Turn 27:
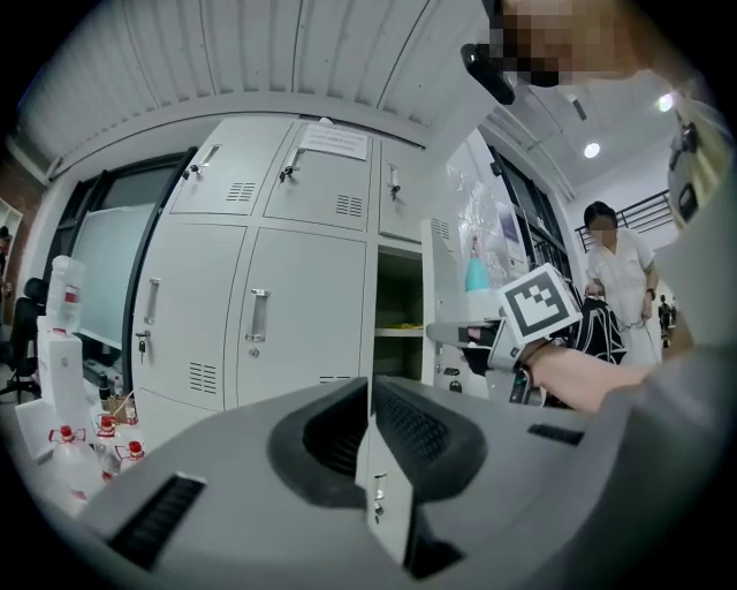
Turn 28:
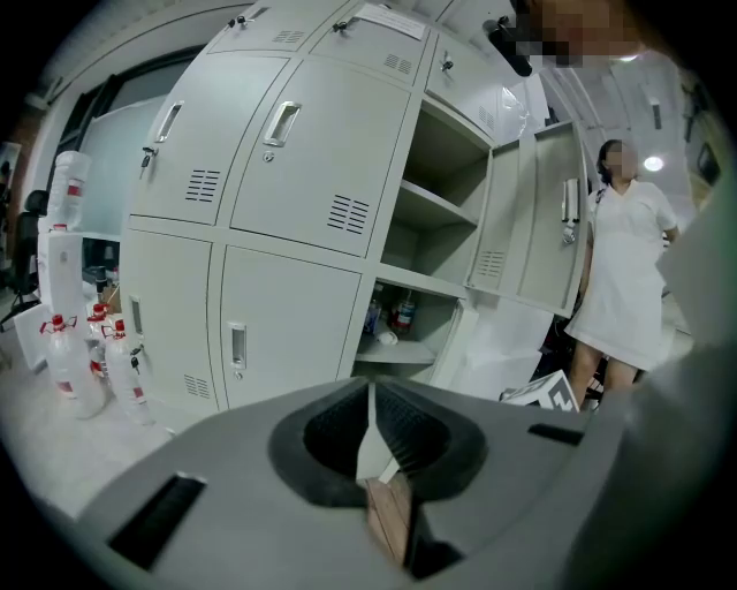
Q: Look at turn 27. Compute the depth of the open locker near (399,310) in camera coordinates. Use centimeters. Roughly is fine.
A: It's about 87cm away.
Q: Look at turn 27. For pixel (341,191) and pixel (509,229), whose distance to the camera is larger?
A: Farther: pixel (509,229)
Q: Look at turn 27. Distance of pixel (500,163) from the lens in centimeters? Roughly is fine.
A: Looks like 272cm.
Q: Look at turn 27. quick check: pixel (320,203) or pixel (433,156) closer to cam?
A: It looks like pixel (320,203) is nearer.
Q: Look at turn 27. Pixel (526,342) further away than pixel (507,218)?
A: No
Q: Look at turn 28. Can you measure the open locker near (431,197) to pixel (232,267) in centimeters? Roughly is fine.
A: Looks like 47cm.
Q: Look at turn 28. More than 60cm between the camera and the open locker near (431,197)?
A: No
